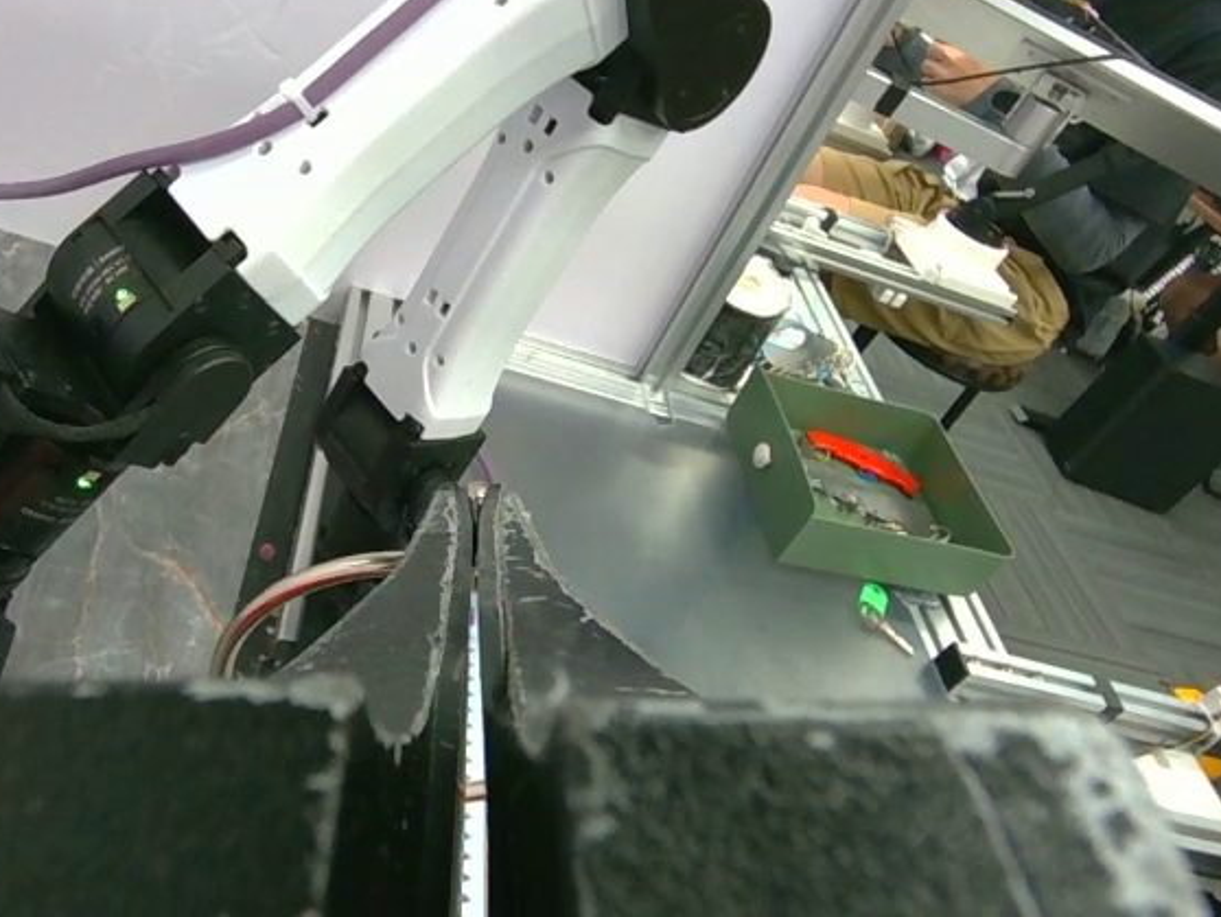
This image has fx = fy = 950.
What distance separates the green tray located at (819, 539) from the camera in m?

0.750 m

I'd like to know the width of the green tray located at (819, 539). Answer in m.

0.228 m

